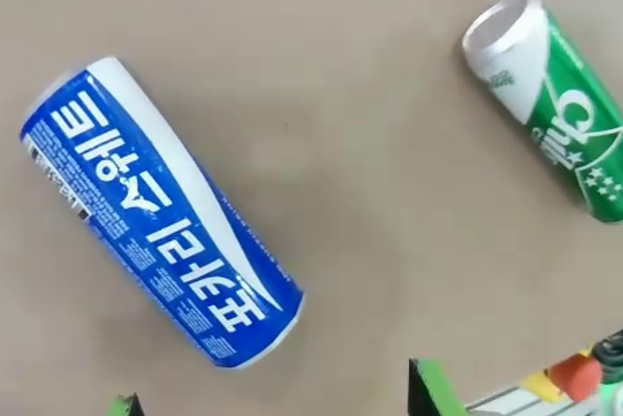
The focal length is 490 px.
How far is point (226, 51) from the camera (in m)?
0.207
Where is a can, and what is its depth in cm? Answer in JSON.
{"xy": [98, 136], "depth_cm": 16.3}
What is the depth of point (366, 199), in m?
0.235
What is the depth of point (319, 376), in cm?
24.7
